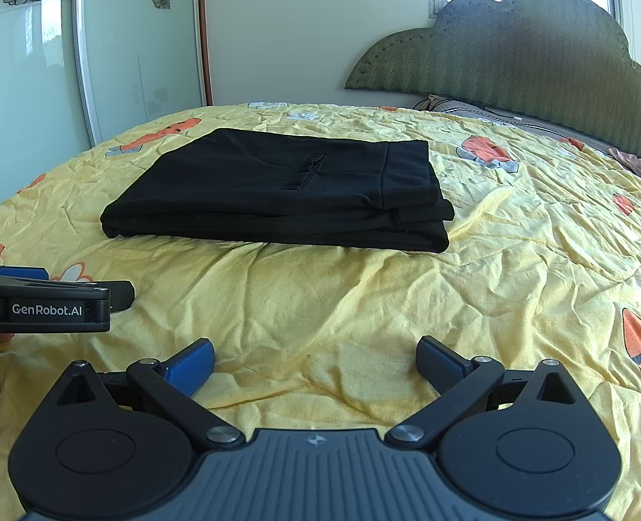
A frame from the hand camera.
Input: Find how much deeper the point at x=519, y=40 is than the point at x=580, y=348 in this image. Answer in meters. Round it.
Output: 0.81 m.
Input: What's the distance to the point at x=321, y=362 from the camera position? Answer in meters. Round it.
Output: 0.14 m.
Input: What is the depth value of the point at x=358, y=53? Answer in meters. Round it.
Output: 1.22 m.
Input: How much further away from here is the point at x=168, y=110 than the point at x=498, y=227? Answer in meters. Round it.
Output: 0.94 m.
